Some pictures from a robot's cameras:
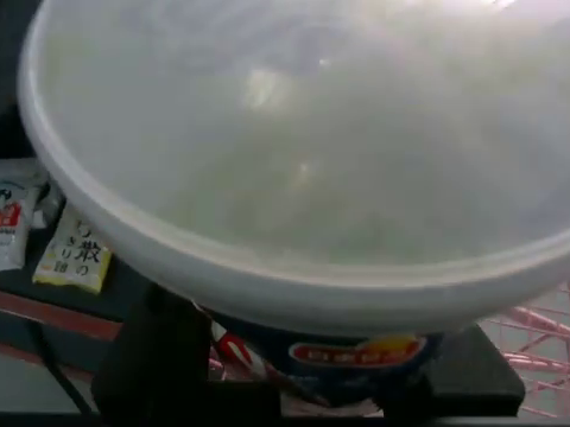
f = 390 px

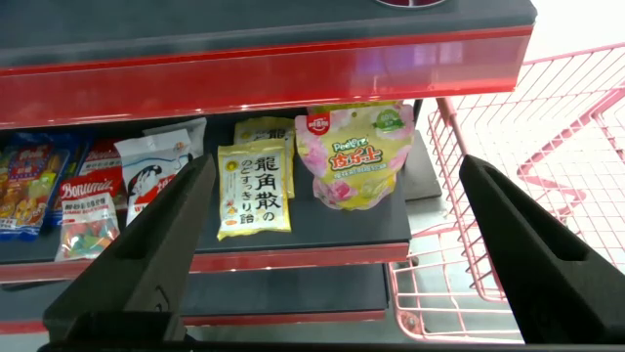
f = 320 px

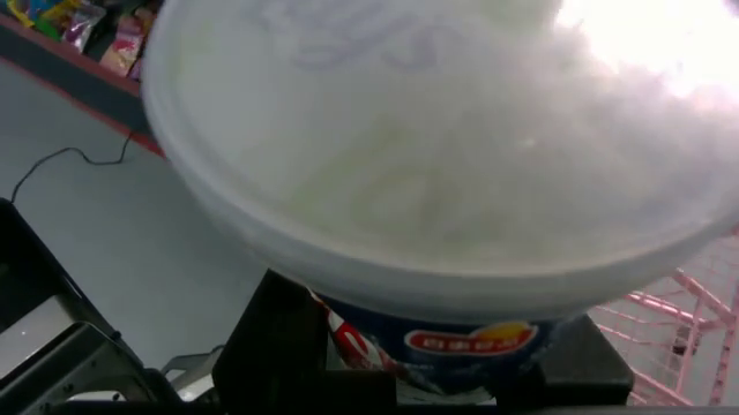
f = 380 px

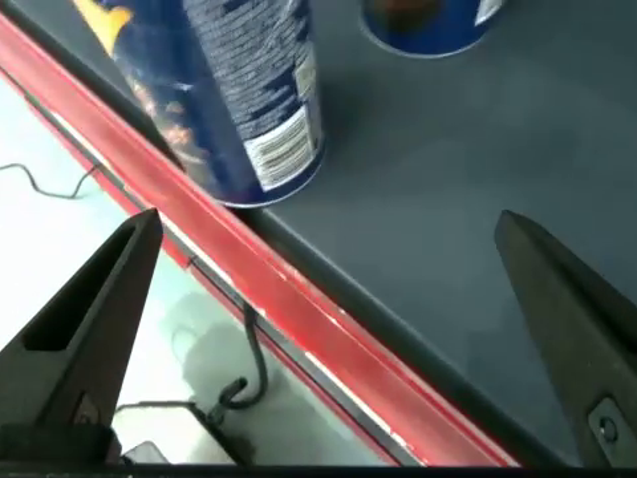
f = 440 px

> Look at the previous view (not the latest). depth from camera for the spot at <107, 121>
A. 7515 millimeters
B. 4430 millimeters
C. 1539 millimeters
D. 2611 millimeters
C
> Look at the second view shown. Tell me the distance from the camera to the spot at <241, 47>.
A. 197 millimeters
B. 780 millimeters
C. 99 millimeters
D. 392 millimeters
A
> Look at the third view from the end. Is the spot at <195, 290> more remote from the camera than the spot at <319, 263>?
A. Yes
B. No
A
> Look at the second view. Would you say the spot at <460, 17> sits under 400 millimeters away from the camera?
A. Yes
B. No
A
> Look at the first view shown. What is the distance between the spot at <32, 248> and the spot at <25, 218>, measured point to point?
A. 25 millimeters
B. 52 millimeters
B
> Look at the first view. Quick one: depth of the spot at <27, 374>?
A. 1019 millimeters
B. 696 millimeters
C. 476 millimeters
A
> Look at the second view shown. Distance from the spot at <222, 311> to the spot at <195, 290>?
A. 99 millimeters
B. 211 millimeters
A
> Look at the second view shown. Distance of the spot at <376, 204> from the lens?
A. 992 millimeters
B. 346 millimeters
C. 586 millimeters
C
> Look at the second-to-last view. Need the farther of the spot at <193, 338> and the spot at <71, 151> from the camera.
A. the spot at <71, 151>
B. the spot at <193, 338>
A
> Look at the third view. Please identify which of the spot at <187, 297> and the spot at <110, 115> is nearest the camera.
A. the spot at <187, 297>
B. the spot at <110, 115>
A
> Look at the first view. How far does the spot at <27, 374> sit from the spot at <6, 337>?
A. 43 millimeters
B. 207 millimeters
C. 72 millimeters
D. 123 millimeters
D
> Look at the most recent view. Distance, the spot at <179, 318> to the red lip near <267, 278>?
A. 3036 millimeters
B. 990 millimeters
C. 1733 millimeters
B
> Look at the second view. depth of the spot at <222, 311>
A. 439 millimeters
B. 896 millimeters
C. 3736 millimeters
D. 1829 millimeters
B
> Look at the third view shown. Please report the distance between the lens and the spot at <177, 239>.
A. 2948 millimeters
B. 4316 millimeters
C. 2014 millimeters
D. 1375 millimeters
D
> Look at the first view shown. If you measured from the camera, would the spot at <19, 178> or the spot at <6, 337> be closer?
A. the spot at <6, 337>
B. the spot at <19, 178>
B
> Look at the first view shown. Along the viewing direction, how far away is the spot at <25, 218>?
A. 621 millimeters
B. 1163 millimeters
A
